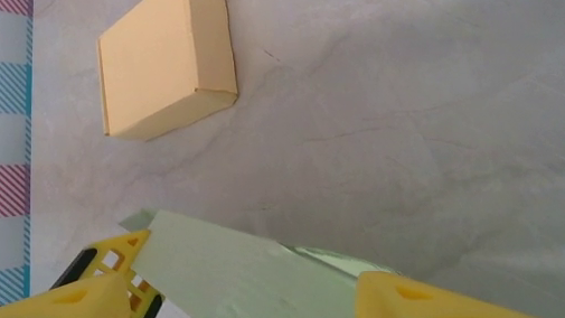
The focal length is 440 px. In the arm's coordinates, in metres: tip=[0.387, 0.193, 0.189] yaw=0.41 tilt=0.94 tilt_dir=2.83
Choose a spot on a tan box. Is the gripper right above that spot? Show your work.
Tan box: pixel (167, 74)
Spot straight below the gripper: (496, 222)
Gap right in the image ≈ -0.218 m
Gap up in the image ≈ 0.106 m
Image right, in the arm's axes = (cos(yaw), sin(yaw)) = (cos(0.41), sin(0.41)) = (0.917, 0.399)
Image up, in the arm's axes = (-sin(yaw), cos(yaw)) = (-0.399, 0.917)
Move = gap right × image right + gap up × image up = -0.218 × (0.917, 0.399) + 0.106 × (-0.399, 0.917) = (-0.242, 0.010) m
New position = tip + move = (0.387, 0.193) + (-0.242, 0.010) = (0.145, 0.203) m
Distance to move = √((-0.242)² + 0.010²) = 0.242 m
Lined up (within 0.02 m)? 0.242 ≥ 0.02, so no
